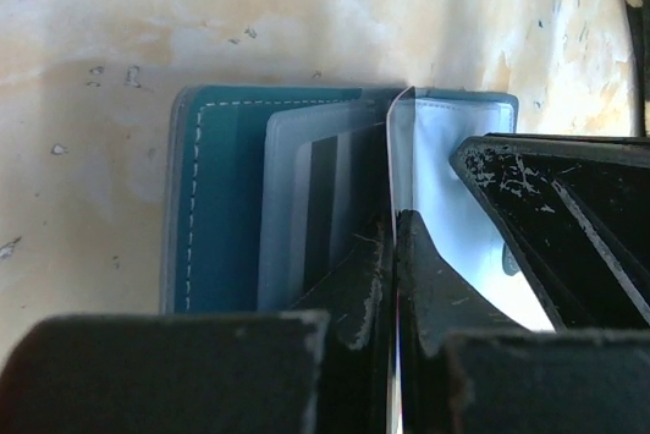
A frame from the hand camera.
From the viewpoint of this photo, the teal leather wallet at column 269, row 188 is 11.2 cm away.
